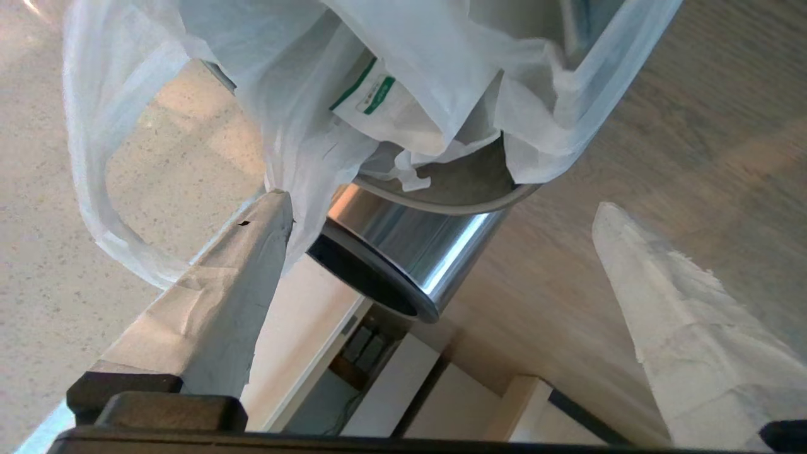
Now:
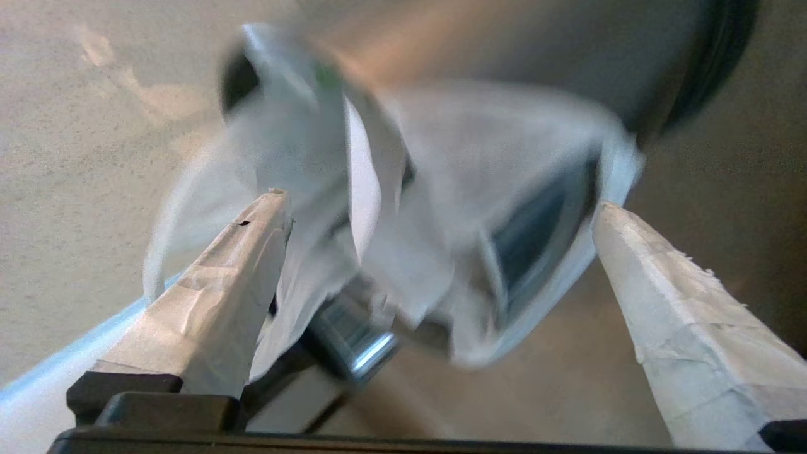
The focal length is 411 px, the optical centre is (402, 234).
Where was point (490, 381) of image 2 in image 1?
[596, 287]
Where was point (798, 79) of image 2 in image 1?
out of view
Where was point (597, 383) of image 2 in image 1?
[735, 251]
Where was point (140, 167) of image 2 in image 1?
[150, 138]
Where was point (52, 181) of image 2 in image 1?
[71, 174]
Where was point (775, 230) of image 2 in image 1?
out of view
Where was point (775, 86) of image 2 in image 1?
out of view
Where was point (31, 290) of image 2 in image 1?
[83, 284]
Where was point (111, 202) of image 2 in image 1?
[132, 180]
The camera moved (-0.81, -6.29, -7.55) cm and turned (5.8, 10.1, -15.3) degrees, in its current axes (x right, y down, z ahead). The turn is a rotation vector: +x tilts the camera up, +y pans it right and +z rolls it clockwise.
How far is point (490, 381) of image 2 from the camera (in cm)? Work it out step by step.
In image 1: (596, 287)
Lens distortion: small
Without the rotation = (596, 287) rotated by (-5.8, -10.1, 15.3) degrees = (493, 364)
Disparity in y = 364 - 381 = -17 px
Pixels from centre = 364 - 234 = 130 px
Depth = (focal length · move down - pixels from centre · move ahead) / disparity = (411 · (-6.29) - 130 · (-7.55)) / (-17) = (-2585.19 - (-981.5)) / (-17) = -1603.69 / (-17) = 94.3 cm
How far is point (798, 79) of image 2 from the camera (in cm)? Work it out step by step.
In image 1: out of view, so can't triangulate
Depth by eye ≈ 32.0 cm
